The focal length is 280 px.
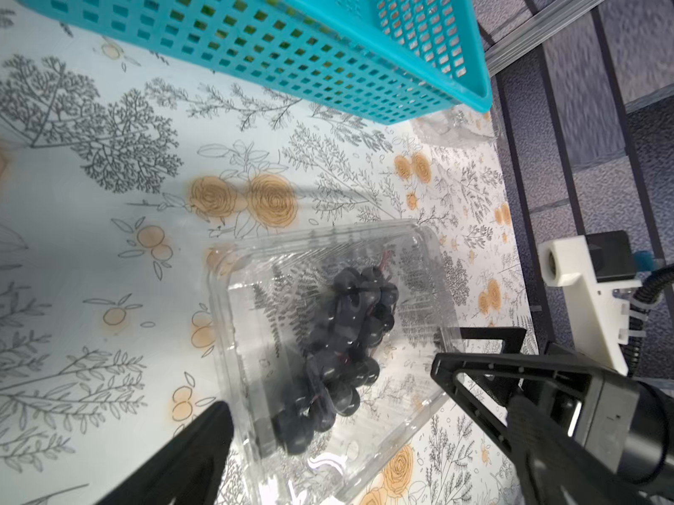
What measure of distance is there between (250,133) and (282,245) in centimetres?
8.2

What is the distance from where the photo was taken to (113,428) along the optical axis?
0.149m

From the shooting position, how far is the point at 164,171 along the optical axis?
0.596 feet

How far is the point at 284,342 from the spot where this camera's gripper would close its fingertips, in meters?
0.120

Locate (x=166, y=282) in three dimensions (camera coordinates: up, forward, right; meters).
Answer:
(-0.016, 0.172, -0.095)

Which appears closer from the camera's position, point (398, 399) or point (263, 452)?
point (263, 452)

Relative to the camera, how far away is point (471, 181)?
0.435 meters

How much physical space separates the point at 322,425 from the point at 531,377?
0.122 meters

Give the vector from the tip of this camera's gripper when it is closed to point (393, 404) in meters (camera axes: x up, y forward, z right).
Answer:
(-0.080, 0.161, 0.043)

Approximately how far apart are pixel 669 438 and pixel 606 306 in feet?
0.223

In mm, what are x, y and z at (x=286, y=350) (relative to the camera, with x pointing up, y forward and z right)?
(-65, 206, -34)

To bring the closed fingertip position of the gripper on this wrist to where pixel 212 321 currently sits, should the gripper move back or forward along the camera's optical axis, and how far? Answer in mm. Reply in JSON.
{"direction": "forward", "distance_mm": 88}

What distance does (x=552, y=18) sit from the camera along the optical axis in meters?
0.497

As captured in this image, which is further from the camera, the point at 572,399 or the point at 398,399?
the point at 398,399

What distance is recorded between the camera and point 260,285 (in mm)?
203

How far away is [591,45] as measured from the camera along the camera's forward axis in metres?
0.468

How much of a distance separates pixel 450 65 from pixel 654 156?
0.412 metres

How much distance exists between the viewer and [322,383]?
0.181 metres

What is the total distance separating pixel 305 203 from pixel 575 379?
205 mm

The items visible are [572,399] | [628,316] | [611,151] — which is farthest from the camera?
[611,151]

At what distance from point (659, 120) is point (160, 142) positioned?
668mm

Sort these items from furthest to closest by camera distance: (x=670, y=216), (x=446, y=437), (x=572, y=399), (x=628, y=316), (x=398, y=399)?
(x=670, y=216), (x=446, y=437), (x=398, y=399), (x=628, y=316), (x=572, y=399)

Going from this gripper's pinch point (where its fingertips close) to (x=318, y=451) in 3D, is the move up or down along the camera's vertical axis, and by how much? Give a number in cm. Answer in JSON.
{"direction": "down", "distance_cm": 8.3}

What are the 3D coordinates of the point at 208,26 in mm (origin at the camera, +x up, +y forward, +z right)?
(115, 161, -69)

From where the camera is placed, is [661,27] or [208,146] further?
[661,27]

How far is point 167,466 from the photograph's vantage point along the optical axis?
0.070 m

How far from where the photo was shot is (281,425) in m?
0.178
